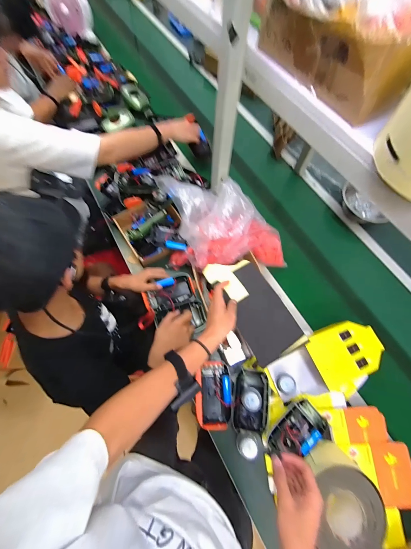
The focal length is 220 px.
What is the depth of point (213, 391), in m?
0.607
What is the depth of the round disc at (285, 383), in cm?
64.0
